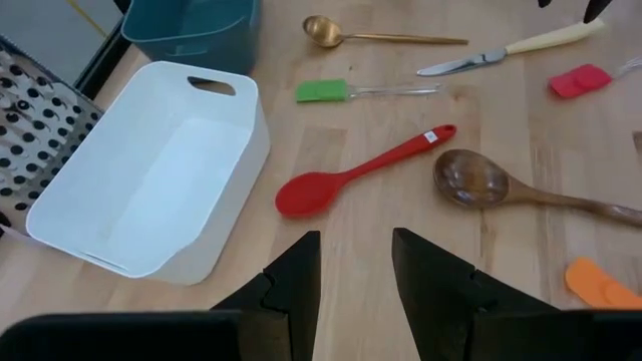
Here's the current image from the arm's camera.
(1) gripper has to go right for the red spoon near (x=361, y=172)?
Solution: yes
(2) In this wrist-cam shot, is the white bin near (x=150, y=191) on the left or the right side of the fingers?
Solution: left
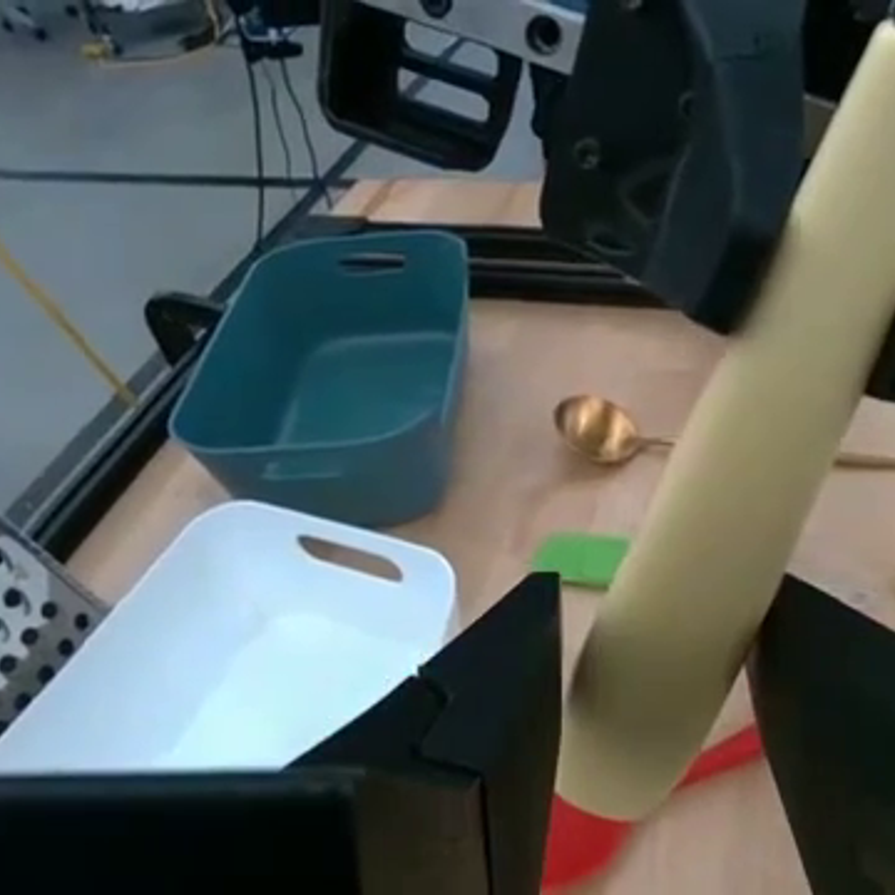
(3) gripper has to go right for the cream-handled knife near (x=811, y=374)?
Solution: yes
